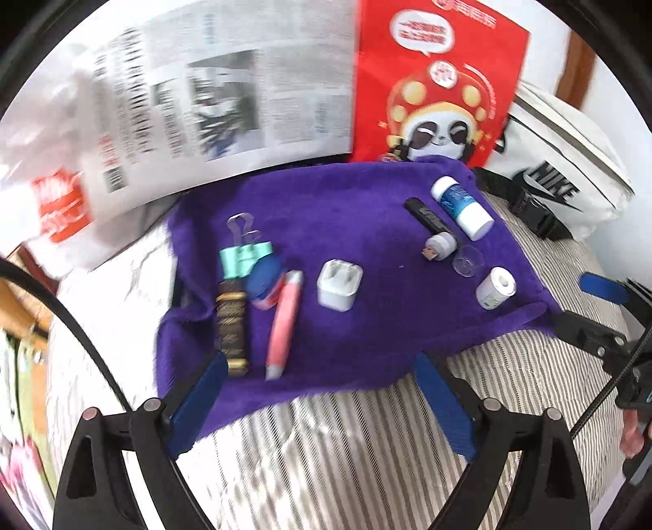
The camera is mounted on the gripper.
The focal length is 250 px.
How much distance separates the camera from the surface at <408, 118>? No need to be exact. About 22cm.
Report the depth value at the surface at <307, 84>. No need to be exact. About 18cm.
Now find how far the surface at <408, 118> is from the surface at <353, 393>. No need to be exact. About 28cm.
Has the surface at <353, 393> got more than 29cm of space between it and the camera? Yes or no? No.
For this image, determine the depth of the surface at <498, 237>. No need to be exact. About 22cm.
